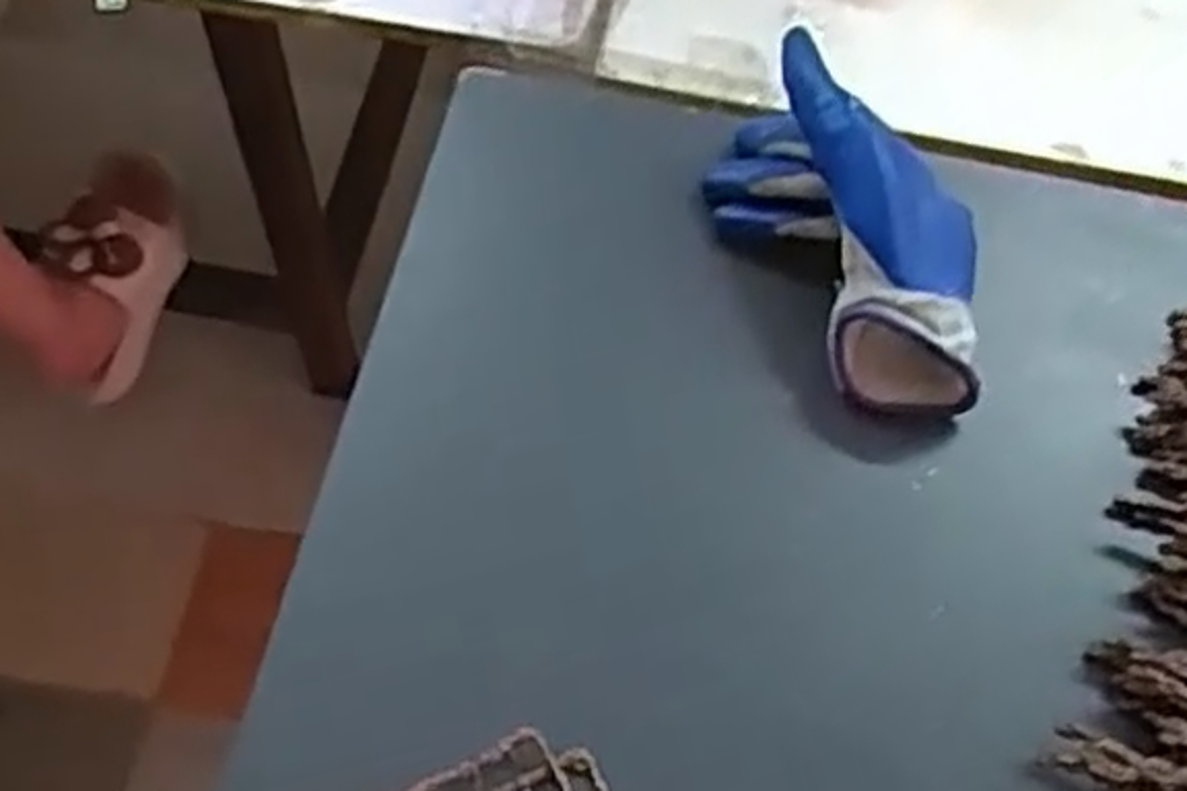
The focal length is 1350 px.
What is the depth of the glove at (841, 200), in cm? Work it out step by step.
Opposite edges: (751, 120), (974, 407)
Real span ≈ 16.6 cm
Apparent span = √((974 - 751)² + (407 - 120)²) = 363 px
Distance = focal length · real span / apparent span = 1350 · 16.6 / 363 = 61.7 cm
